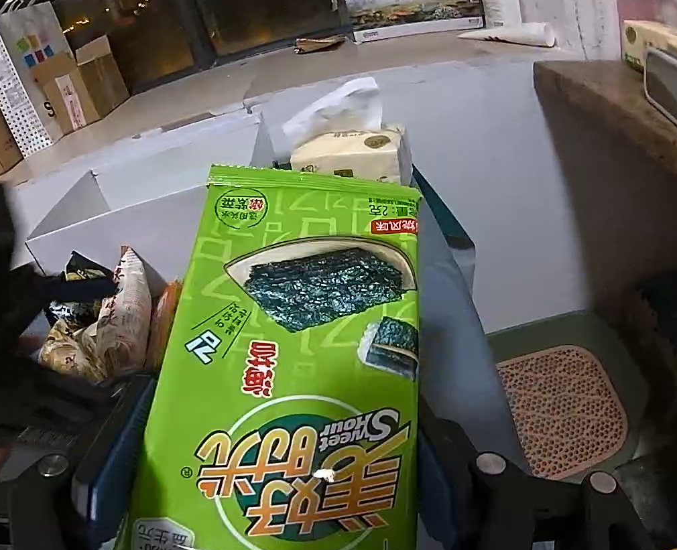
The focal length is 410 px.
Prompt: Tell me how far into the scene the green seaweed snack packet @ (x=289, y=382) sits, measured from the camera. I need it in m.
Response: About 0.10 m from the camera.

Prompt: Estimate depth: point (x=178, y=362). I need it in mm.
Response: 102 mm or so.

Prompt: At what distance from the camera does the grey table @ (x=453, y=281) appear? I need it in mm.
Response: Roughly 382 mm.

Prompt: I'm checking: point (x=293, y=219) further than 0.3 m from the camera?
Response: no

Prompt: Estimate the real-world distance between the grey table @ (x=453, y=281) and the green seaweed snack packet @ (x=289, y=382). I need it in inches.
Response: About 12 in.

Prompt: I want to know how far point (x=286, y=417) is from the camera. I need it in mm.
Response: That's 96 mm.

